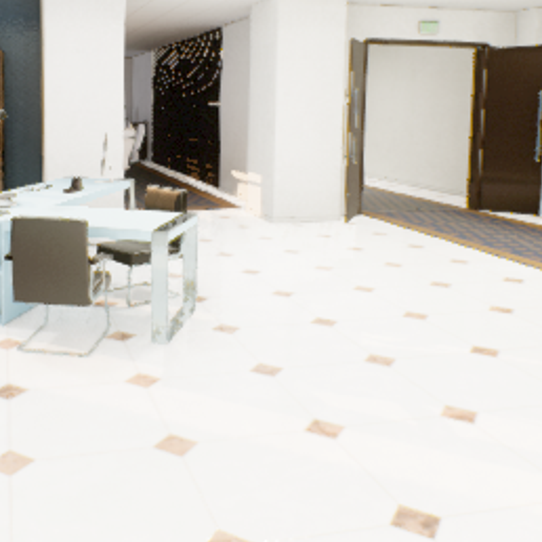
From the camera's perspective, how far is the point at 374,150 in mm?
15082

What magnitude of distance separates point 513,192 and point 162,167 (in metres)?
8.72

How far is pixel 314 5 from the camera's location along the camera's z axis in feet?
28.5

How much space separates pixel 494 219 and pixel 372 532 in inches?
313

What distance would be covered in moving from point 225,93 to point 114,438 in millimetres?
9439

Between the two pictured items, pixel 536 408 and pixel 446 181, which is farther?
pixel 446 181

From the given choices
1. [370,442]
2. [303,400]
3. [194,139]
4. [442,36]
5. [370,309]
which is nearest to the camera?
[370,442]

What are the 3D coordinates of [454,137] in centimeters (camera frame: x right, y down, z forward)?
(321, -249, 1262)

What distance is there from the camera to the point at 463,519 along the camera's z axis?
291 centimetres

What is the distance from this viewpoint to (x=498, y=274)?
22.6 feet

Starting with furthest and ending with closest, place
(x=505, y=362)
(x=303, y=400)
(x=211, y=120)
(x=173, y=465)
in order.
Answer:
(x=211, y=120), (x=505, y=362), (x=303, y=400), (x=173, y=465)

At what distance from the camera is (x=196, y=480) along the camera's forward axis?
299cm

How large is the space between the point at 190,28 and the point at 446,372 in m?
9.54

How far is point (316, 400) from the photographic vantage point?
385 centimetres

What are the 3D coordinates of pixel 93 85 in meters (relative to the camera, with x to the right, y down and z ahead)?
(-2.20, -2.30, 7.84)

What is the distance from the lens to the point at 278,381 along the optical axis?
13.3 ft

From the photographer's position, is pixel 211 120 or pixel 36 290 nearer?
pixel 36 290

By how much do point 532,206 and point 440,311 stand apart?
568cm

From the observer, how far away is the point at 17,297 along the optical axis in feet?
13.4

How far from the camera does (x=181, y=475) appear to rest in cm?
301

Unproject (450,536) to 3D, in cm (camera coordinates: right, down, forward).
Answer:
(62, 94, 280)

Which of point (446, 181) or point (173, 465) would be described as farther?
point (446, 181)

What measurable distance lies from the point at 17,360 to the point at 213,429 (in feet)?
4.66
